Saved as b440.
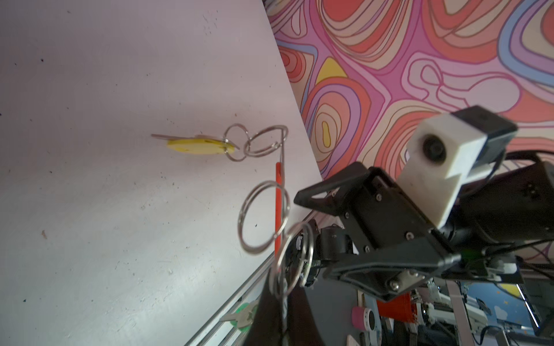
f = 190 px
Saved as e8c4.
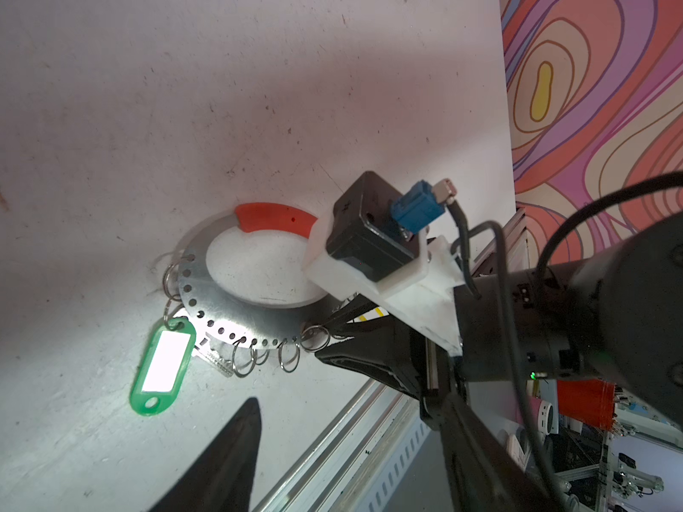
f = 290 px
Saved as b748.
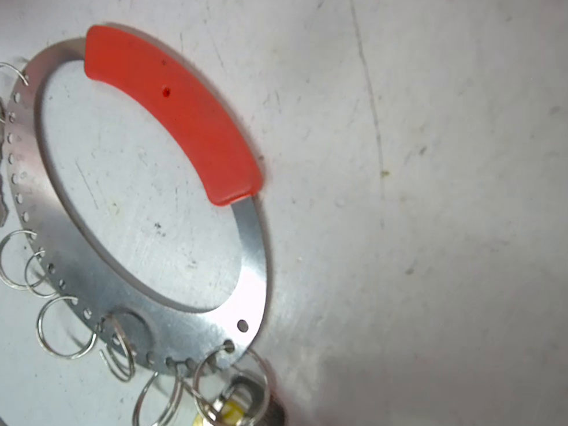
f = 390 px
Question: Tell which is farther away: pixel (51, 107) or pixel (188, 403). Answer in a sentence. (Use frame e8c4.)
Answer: Pixel (188, 403) is farther.

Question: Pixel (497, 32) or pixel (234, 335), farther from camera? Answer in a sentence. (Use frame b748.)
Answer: My answer is pixel (234, 335).

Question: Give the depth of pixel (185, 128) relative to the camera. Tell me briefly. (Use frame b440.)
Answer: 36.9 cm.

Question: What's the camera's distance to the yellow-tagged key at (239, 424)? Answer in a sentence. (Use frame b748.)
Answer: I'd say 11.5 cm.

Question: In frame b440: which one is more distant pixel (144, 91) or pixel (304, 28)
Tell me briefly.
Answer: pixel (304, 28)

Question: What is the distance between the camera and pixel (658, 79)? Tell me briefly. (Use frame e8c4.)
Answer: Depth: 42.5 cm.

